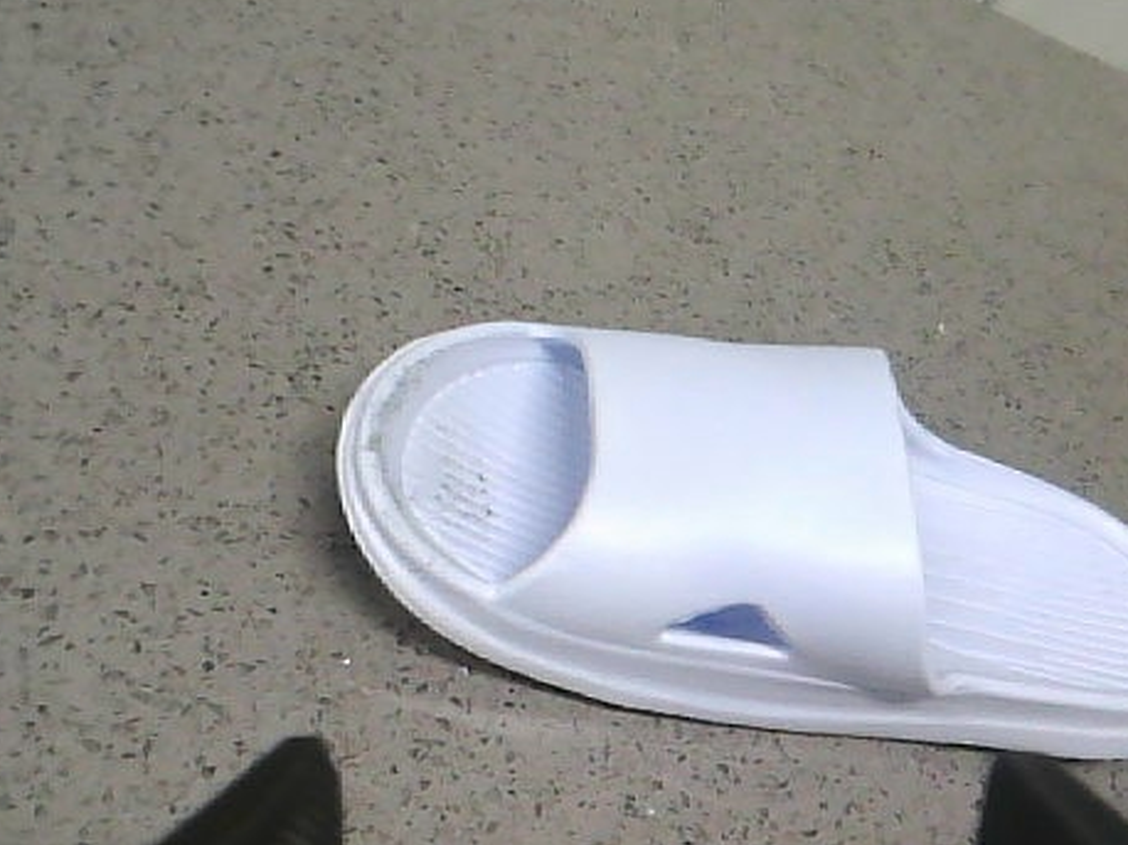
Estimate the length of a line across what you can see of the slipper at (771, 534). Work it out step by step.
Physical size ≈ 9.1 cm
Opposite edges: (754, 724), (788, 348)
Apparent size = √((788 − 754)² + (724 − 348)²) = 378 px
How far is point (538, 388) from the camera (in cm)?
29.7
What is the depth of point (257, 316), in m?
0.297
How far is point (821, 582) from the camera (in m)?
0.261
